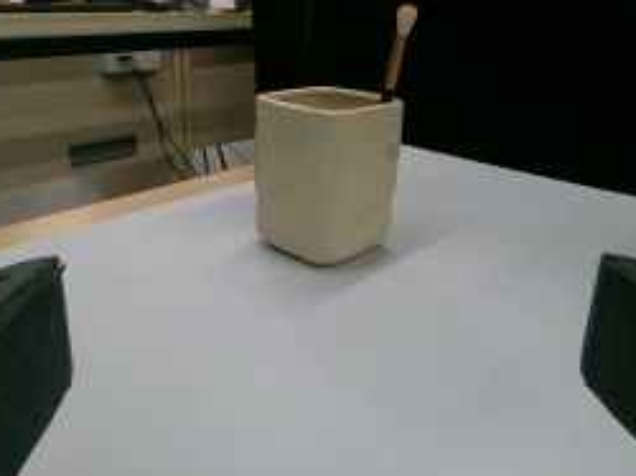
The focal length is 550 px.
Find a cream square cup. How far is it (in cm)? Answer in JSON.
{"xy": [329, 174], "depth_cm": 34.7}
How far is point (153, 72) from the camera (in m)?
1.55
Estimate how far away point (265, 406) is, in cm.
25.2
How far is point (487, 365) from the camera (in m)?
0.28
